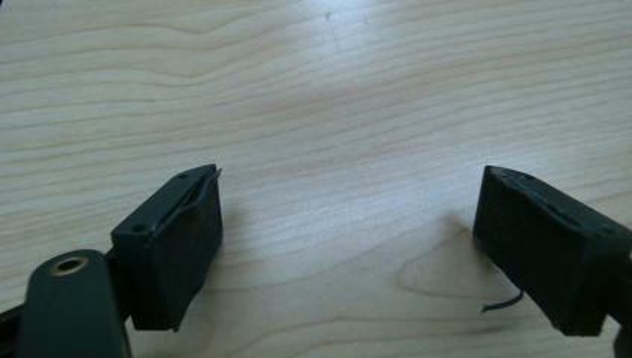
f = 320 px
estimated depth of the surface at (351, 81) (centimetres): 15.3
sensor-to-surface at (380, 151) distance (centimetres): 14.0
the surface at (388, 84) depth (from camera) (centimetres): 15.2
distance the surface at (377, 278) to the surface at (351, 81) (centimetres): 8.9
the surface at (377, 278) depth (centimetres): 12.2
measured distance the surface at (388, 84) to the surface at (142, 55) (centimetres): 12.2
